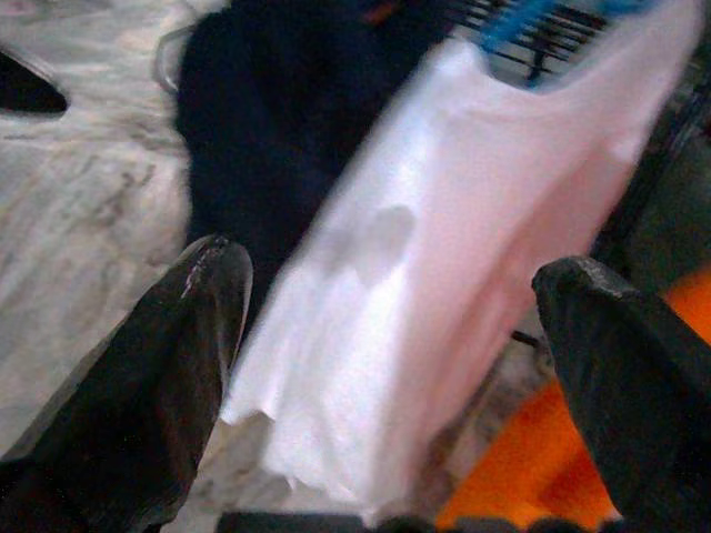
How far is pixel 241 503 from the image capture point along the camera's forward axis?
0.716 meters

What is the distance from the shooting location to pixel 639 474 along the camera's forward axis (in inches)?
2.72

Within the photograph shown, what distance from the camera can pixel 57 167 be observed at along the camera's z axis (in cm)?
110.1

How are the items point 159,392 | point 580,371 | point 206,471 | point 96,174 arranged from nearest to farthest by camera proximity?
point 159,392 < point 580,371 < point 206,471 < point 96,174

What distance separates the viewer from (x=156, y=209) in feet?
3.537

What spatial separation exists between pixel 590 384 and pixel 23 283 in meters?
1.059

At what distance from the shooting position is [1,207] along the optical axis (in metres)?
0.982

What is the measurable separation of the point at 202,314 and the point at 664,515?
0.074 m

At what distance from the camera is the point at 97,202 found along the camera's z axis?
3.454 feet

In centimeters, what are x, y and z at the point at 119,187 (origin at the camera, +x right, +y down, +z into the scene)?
(-58.0, -18.2, 110.1)

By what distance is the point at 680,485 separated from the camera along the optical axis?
0.204 feet

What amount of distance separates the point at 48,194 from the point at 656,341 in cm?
123.9

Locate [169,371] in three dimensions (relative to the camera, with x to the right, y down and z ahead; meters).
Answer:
(-0.026, 0.015, 0.062)

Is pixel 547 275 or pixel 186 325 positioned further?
pixel 547 275

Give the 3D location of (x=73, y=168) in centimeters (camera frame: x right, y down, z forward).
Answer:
(-69.9, -23.0, 111.1)

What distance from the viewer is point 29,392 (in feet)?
2.528

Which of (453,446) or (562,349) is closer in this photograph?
(562,349)

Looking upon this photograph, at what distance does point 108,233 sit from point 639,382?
1106 millimetres

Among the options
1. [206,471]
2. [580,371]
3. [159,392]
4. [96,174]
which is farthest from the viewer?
[96,174]

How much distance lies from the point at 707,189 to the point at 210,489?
1140 millimetres

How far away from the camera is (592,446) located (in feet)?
0.266

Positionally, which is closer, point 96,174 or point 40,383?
point 40,383

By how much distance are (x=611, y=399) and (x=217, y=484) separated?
781 millimetres
